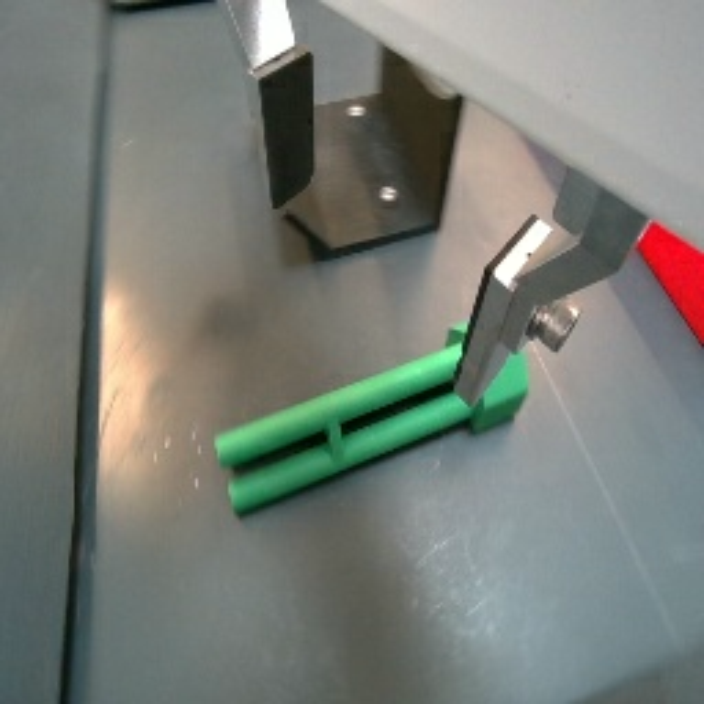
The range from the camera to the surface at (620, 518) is 0.207 m.
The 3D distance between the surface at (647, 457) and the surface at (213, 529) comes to 0.221 m.
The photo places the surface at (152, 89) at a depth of 0.361 m.
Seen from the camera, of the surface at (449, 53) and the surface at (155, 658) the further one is the surface at (155, 658).
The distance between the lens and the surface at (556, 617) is 0.187 m.
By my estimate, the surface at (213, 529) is 0.202 m from the camera.
